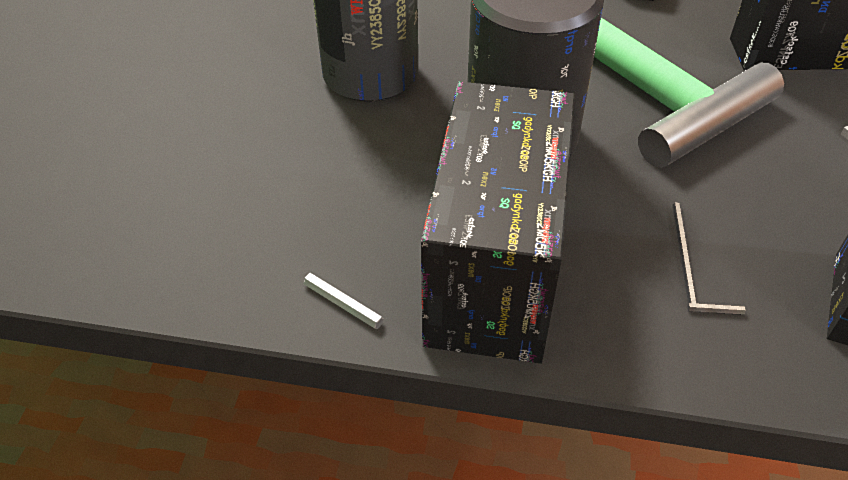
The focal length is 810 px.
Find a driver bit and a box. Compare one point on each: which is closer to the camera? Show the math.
Driver bit: at (343, 301), depth ≈ 44.0 cm
Box: at (497, 222), depth ≈ 37.1 cm
Compare the depths: 37.1 < 44.0
Closer to the camera: box
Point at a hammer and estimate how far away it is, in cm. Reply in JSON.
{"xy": [684, 96], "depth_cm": 53.0}
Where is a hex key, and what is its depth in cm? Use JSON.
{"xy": [689, 276], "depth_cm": 45.3}
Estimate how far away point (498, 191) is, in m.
0.383
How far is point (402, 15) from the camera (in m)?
0.514
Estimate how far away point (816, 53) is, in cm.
56.9
